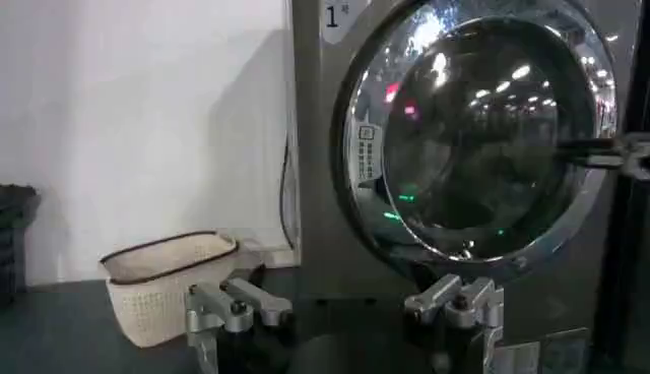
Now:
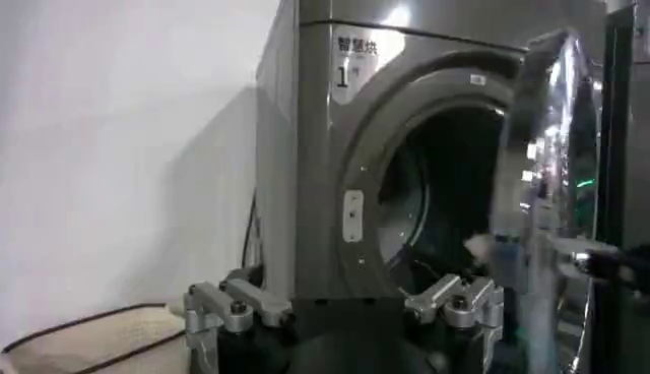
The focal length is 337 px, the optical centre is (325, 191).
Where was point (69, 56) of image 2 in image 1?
[116, 17]
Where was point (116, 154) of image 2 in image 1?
[165, 105]
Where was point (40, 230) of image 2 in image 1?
[115, 172]
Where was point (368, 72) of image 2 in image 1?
[357, 9]
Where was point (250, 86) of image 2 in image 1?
[277, 29]
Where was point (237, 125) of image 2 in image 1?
[267, 69]
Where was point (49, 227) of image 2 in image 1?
[122, 169]
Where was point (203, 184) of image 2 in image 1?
[241, 128]
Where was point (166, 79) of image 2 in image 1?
[199, 30]
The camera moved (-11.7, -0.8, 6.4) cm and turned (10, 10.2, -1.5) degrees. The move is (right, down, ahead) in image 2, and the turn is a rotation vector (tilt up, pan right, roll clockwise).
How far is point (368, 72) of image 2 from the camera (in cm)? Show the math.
In image 1: (357, 9)
Lens distortion: small
With the camera's turn undone = (357, 9) rotated by (-10, -10.2, 1.5) degrees = (300, 79)
Disparity in x = 300 - 368 = -68 px
Pixels from centre = 300 - 325 = -25 px
Depth = (focal length * move right - pixels from centre * move ahead) / disparity = (337 * (-11.7) - (-25) * 6.4) / (-68) = (-3942.9 - (-160)) / (-68) = -3782.9 / (-68) = 55.6 cm
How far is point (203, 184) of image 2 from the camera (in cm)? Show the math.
In image 1: (241, 128)
Lens distortion: small
With the camera's turn undone = (241, 128) rotated by (-10, -10.2, 1.5) degrees = (177, 183)
Disparity in x = 177 - 203 = -26 px
Pixels from centre = 177 - 325 = -148 px
Depth = (focal length * move right - pixels from centre * move ahead) / disparity = (337 * (-11.7) - (-148) * 6.4) / (-26) = (-3942.9 - (-947.2)) / (-26) = -2995.7 / (-26) = 115.2 cm
